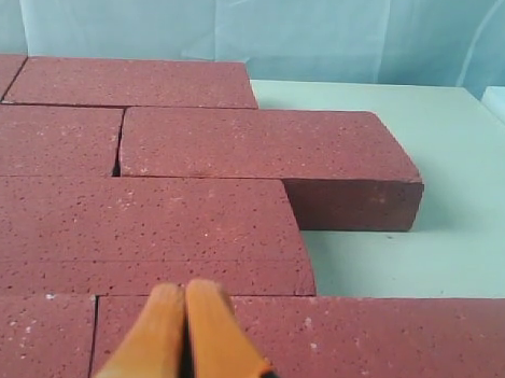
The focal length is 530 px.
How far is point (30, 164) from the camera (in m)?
0.405
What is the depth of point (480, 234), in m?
0.437
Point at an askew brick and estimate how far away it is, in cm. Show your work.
Location: (350, 179)
Opposite edges: (120, 166), (417, 172)
Apparent size = √((417 − 120)² + (172 − 166)²) = 297 px
True size ≈ 23.2 cm
Depth = focal length × true size / apparent size = 530 × 23.2 / 297 = 41.4 cm
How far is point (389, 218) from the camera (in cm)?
42.6
